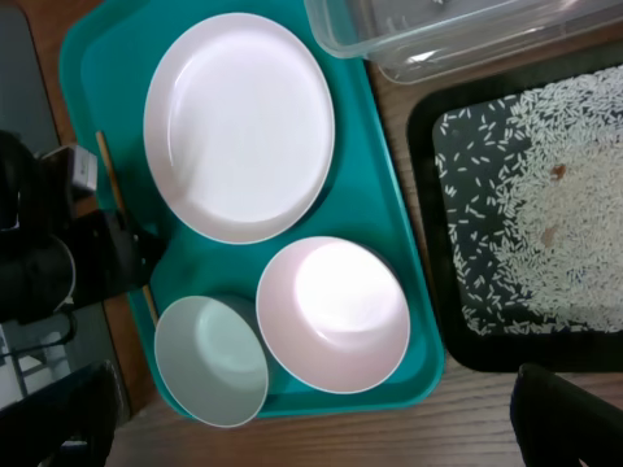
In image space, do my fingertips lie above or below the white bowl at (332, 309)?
below
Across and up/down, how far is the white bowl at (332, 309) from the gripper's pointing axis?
right 15 mm, down 133 mm
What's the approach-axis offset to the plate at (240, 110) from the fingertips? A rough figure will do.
296 mm
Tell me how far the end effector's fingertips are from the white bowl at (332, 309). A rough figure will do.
259 mm
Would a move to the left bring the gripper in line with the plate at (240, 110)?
yep
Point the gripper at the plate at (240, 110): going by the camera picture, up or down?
up
